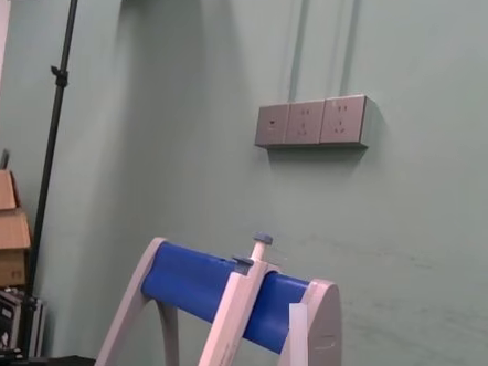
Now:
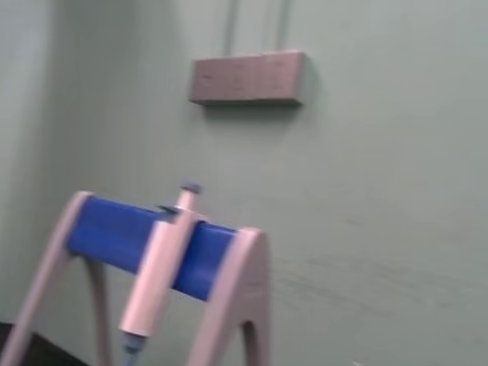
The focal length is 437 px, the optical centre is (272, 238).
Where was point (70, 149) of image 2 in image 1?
[142, 191]
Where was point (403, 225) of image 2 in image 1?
[475, 269]
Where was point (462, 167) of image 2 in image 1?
out of view
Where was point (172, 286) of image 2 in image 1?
[244, 336]
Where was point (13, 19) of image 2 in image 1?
[96, 74]
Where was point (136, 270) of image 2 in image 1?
[211, 320]
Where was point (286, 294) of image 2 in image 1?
[351, 337]
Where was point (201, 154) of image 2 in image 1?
[266, 195]
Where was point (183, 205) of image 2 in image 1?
[255, 256]
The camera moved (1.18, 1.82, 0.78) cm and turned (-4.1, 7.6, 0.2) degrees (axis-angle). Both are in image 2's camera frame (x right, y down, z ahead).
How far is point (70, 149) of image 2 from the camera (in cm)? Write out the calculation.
Same point in image 1: (142, 191)
Lens distortion: small
Corrected for the turn = (142, 191) rotated by (4.1, -7.6, -0.2) degrees = (74, 156)
Parallax in y = 156 - 149 = 7 px, too small to triangulate
Depth: about 119.9 cm
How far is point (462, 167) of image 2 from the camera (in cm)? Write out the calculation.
Same point in image 1: out of view, so can't triangulate
Depth: about 64.0 cm
